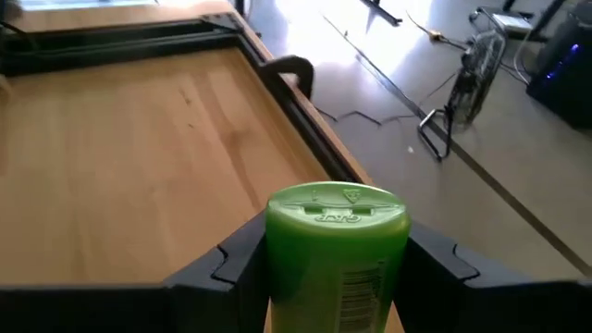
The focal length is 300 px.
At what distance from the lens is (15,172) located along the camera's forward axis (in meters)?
0.29

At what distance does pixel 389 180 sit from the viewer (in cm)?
150.7

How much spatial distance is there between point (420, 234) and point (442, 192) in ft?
5.19

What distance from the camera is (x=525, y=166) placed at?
1730 mm

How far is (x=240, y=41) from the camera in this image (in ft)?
1.59

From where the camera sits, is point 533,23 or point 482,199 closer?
point 482,199

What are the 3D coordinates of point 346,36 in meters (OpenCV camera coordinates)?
(0.363, -1.067, 2.459)

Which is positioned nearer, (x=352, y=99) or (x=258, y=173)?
(x=258, y=173)

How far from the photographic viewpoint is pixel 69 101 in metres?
0.36

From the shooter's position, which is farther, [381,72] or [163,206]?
[381,72]

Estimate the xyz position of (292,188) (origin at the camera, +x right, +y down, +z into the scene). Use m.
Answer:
(-0.003, 0.006, 0.086)

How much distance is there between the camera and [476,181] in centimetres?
158.9

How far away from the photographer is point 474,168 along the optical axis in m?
1.66

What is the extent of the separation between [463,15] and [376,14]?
1.06m

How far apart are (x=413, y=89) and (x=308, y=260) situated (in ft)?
7.33

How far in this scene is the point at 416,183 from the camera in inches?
59.90

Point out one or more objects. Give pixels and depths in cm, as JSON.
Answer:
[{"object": "green bottle", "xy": [338, 245], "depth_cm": 6.7}]

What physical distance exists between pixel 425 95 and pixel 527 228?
40.63 inches
